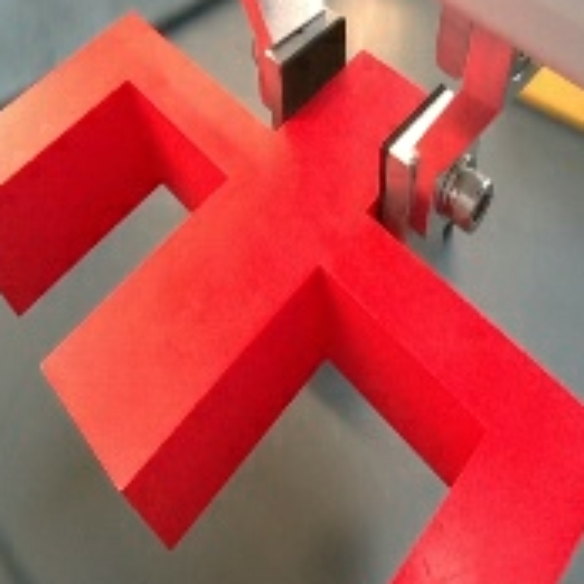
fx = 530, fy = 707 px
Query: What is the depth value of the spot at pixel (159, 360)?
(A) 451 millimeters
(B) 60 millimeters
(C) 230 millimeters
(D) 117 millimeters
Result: (D) 117 millimeters
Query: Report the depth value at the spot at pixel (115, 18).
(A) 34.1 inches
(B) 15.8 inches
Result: (B) 15.8 inches
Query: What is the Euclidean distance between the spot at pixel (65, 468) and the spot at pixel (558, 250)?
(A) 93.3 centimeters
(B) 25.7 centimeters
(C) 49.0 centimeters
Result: (B) 25.7 centimeters
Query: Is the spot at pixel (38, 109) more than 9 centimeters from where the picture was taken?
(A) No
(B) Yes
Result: (B) Yes
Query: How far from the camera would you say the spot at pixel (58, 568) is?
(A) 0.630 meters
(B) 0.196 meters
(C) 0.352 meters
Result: (B) 0.196 meters
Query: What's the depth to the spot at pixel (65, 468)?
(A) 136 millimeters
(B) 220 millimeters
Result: (B) 220 millimeters
